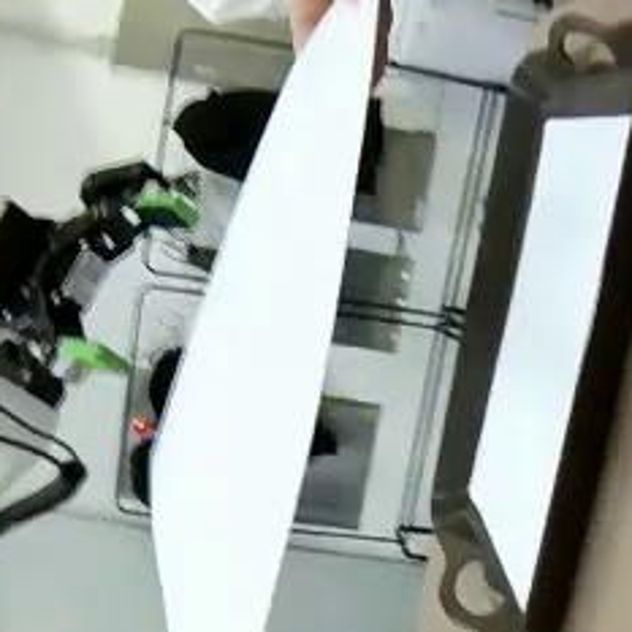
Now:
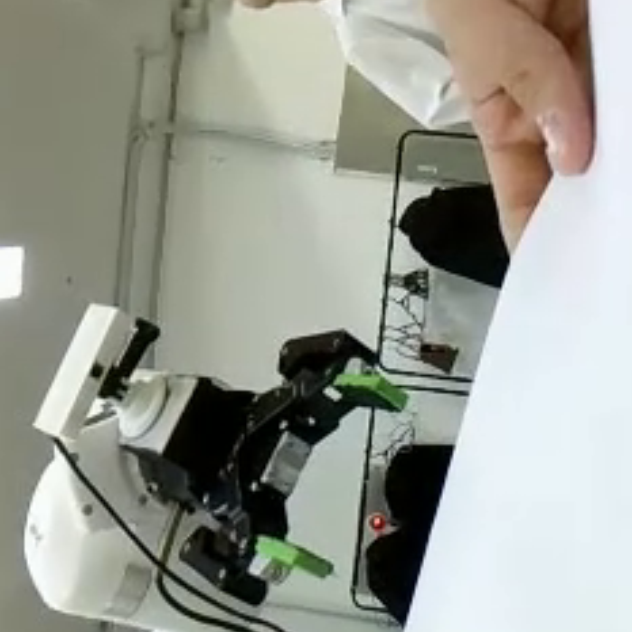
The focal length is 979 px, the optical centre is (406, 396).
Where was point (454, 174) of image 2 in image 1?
[230, 77]
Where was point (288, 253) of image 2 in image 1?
[60, 149]
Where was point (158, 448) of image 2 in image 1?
out of view
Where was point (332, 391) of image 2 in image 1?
[130, 213]
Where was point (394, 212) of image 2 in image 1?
[168, 113]
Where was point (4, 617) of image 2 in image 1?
out of view
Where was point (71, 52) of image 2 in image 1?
out of view
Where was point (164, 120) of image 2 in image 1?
out of view
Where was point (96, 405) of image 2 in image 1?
out of view
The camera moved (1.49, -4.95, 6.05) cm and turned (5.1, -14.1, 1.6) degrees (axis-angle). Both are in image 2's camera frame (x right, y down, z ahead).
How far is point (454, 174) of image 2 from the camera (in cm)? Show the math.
Match in image 1: (230, 77)
Lens distortion: too large to triangulate
Estimated depth ≈ 454.7 cm
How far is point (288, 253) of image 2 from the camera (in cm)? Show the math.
Match in image 1: (60, 149)
Lens distortion: too large to triangulate
Estimated depth ≈ 472.5 cm
